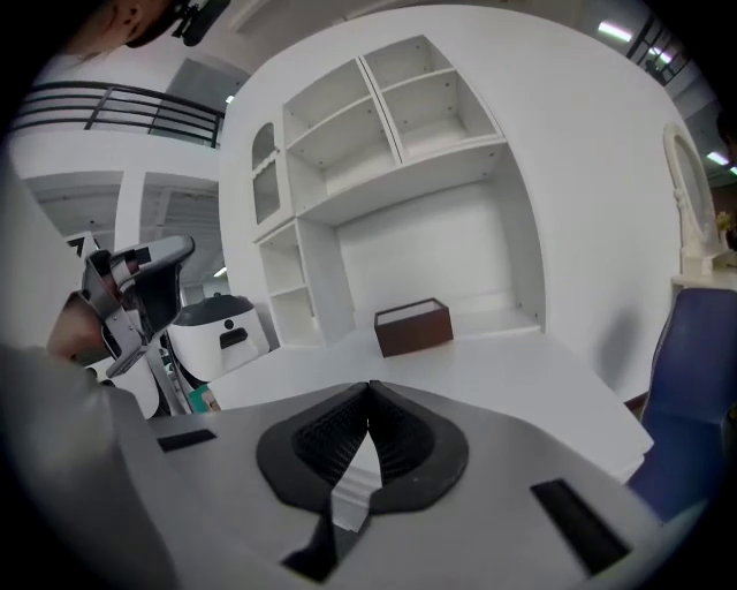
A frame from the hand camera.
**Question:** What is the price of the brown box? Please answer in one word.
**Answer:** Unknown

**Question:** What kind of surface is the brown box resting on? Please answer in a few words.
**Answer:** A white desk surface

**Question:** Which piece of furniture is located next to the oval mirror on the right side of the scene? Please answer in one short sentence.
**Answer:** A blue chair is located next to the oval mirror.

**Question:** How far from the camera would you say the surface at (x=225, y=226) is? Answer in centimeters.
**Answer:** approximately 121.5 centimeters

**Question:** Of the surface at (x=293, y=305) and the surface at (x=519, y=292), which has the smaller depth?
**Answer:** the surface at (x=519, y=292)

**Question:** distance from camera to the open brown box at (x=413, y=325)? Answer in centimeters.
**Answer:** approximately 42.5 centimeters

**Question:** Report the depth value at the surface at (x=513, y=386). Answer in centimeters.
**Answer:** approximately 23.0 centimeters

